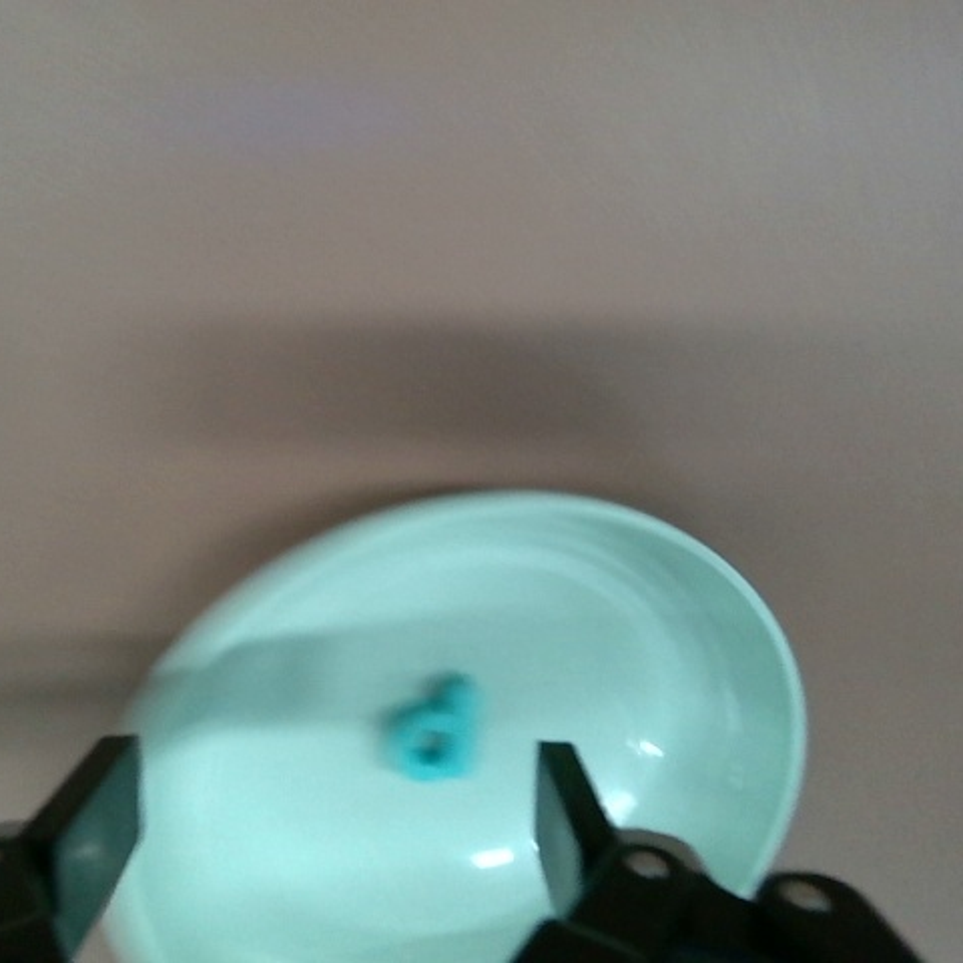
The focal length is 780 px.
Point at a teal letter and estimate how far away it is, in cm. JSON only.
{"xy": [436, 733], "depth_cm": 22.3}
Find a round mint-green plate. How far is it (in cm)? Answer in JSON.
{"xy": [689, 622], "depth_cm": 22.2}
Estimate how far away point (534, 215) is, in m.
0.189
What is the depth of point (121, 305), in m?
0.179
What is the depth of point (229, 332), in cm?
18.5
